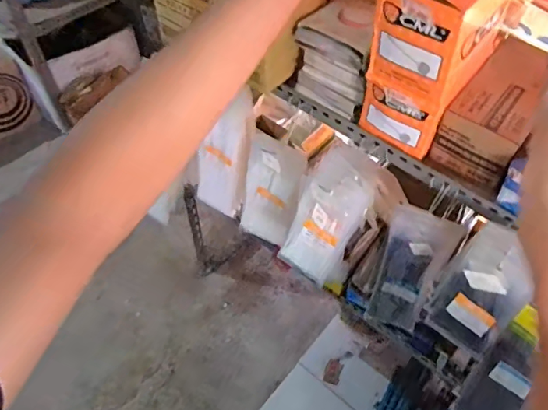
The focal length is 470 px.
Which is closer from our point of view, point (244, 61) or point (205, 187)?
point (244, 61)

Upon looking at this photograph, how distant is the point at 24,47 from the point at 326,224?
1.728 meters

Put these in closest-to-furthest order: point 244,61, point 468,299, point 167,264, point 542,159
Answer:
point 542,159 < point 244,61 < point 468,299 < point 167,264

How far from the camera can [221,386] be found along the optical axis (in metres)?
1.574

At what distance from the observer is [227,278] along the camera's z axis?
1763 millimetres

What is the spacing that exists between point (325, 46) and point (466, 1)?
253 millimetres

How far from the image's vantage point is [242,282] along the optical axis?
1.754 metres

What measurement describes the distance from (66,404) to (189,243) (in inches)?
24.57

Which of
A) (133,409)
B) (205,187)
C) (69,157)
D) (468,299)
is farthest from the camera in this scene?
(133,409)

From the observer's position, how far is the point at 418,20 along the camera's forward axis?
1.705 feet

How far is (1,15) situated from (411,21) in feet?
6.192

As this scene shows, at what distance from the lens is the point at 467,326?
64.0 centimetres

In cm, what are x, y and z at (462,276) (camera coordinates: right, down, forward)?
(26.8, 10.1, 64.1)

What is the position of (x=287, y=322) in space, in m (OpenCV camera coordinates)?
(0.053, 0.405, 1.642)

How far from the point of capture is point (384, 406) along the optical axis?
1.458m

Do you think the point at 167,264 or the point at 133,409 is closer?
the point at 133,409

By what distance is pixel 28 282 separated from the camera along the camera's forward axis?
0.931 feet

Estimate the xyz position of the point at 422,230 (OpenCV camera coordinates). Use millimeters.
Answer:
(224, 38, 681)

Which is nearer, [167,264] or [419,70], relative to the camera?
[419,70]

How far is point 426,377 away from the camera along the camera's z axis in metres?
1.445

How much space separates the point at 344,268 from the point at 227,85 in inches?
35.73

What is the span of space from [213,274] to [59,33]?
3.827ft

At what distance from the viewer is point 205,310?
5.617 ft
